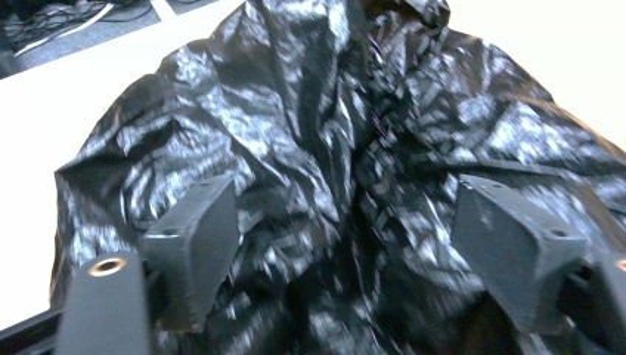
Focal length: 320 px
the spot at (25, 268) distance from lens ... 20.1 centimeters.
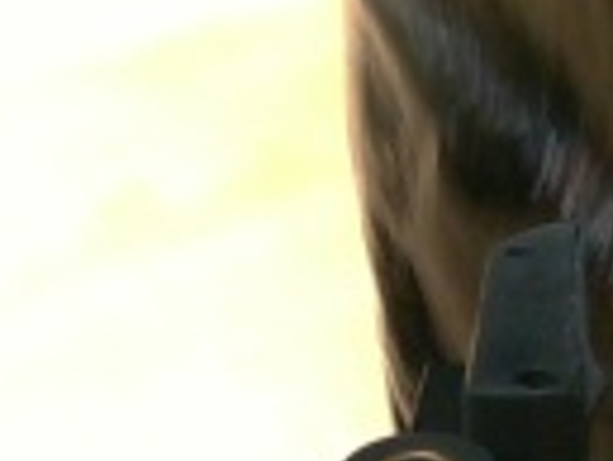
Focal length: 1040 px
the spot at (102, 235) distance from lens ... 25.5 centimeters.
